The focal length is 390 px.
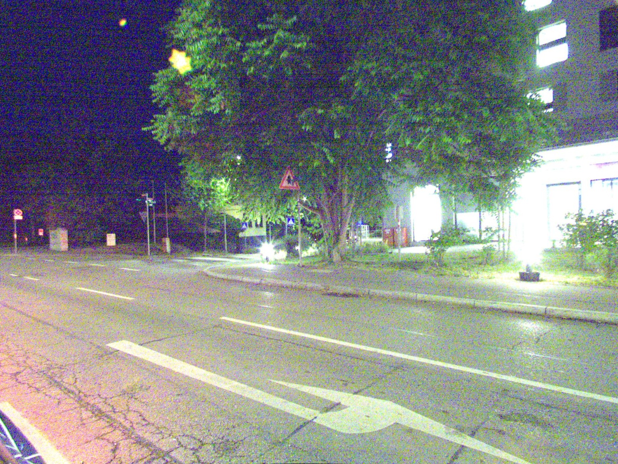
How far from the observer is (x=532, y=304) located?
6.51 metres

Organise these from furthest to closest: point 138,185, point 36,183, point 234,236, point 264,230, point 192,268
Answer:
point 264,230
point 234,236
point 138,185
point 36,183
point 192,268

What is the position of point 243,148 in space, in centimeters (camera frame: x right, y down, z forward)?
(-209, -262, 1238)

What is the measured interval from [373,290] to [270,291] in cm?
249

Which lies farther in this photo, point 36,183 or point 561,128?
point 36,183

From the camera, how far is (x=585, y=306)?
6235mm

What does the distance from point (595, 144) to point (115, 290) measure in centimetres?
1765

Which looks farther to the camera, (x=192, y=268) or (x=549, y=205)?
(x=549, y=205)

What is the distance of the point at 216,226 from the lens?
38.6 meters

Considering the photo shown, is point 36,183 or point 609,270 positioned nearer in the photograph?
point 609,270

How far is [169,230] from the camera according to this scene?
42446 mm

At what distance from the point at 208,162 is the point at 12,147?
3709 centimetres

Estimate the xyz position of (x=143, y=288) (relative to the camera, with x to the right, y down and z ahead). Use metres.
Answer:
(-4.36, 1.43, 10.11)

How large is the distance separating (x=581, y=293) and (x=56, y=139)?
33877mm

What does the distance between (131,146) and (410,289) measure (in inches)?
1155

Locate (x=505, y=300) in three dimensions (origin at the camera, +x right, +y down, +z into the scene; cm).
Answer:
(350, 118, 688)

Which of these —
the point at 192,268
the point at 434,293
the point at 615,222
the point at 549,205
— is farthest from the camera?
the point at 549,205

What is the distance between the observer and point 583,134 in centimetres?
1760

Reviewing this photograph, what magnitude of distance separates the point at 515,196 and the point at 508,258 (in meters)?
2.78

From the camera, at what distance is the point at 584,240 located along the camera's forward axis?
34.3ft

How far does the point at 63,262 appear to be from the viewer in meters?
19.9

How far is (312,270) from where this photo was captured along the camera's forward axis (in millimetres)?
11793

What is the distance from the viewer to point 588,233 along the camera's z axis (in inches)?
405
